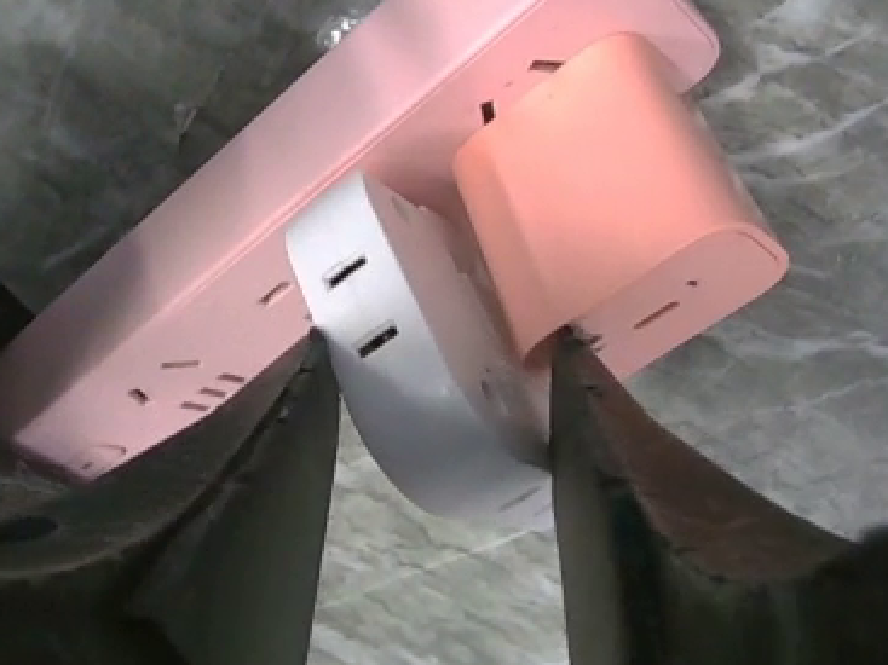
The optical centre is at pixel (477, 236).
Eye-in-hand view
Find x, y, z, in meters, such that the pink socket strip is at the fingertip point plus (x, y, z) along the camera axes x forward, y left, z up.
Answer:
(0.032, 0.046, 0.006)
